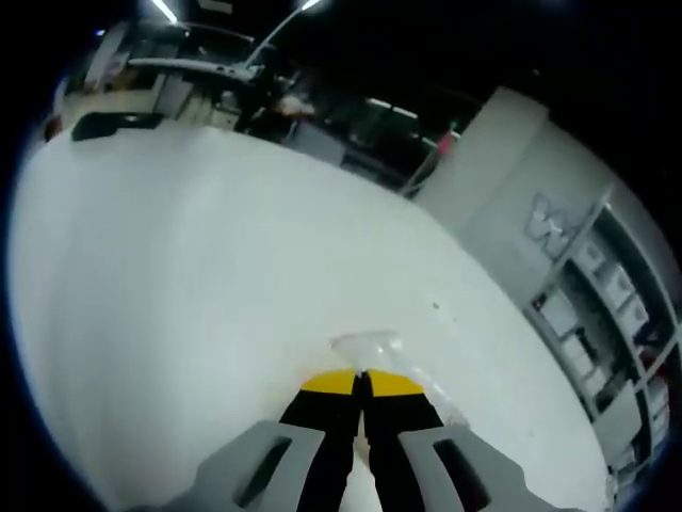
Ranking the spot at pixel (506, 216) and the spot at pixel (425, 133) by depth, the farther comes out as the spot at pixel (425, 133).
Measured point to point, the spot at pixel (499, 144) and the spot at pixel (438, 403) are 2.66 m apart.
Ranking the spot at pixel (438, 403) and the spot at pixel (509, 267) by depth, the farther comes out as the spot at pixel (509, 267).
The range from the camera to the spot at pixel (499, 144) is 1.82 m.
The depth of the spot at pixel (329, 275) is 0.20 m.
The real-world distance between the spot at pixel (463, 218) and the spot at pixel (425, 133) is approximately 1.41 m.
